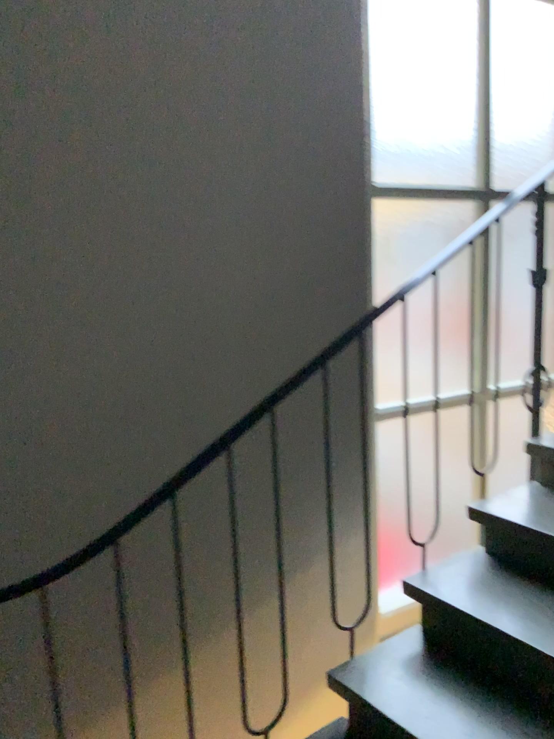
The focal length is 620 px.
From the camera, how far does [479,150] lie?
2.61 m

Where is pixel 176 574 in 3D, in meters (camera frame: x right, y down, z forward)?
(-0.26, 0.56, 1.62)

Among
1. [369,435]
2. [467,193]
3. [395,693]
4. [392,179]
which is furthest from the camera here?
[467,193]

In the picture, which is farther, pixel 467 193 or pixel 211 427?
pixel 467 193

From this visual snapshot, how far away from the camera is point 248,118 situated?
179 cm

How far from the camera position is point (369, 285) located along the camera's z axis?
7.44 ft

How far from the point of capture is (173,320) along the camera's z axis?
5.71 ft

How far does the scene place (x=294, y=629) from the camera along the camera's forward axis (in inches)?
82.1

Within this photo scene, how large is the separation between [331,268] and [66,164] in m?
0.87

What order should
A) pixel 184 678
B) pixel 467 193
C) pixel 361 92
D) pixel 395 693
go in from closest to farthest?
pixel 184 678
pixel 395 693
pixel 361 92
pixel 467 193

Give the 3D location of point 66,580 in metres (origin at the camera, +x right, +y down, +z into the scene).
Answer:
(-0.56, 0.59, 1.65)

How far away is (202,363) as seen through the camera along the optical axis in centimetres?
180

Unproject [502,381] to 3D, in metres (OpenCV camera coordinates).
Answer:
(1.03, 0.09, 2.82)

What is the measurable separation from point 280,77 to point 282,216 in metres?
0.40

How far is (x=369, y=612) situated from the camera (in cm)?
215

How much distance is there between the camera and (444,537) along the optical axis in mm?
2656

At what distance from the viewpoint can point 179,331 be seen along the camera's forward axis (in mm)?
1754

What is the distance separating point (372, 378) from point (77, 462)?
1.16 metres

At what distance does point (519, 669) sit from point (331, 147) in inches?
62.2

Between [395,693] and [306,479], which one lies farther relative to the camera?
[306,479]

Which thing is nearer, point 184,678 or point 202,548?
point 184,678

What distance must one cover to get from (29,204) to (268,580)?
1290 mm

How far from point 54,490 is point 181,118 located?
106 cm
